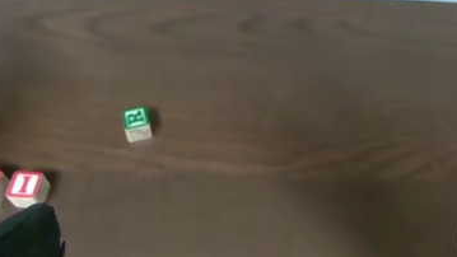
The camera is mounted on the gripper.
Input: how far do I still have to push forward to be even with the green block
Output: 14.6 inches
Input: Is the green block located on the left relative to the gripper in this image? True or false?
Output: true
